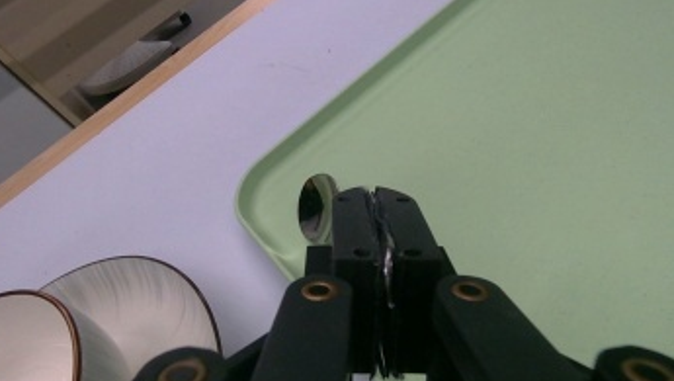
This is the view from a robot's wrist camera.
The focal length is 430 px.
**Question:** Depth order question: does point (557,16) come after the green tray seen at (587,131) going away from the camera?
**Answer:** Yes.

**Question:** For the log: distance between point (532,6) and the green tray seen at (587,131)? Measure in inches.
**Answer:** About 4.6 inches, straight-line.

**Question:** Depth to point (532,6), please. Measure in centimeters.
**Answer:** Point (532,6) sits about 28.2 centimeters away.

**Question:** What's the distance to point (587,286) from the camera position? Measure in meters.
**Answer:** That's 0.167 meters.

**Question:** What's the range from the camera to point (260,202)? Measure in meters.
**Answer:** Approximately 0.255 meters.

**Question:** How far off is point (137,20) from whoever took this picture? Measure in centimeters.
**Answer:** Somewhere near 126.8 centimeters.

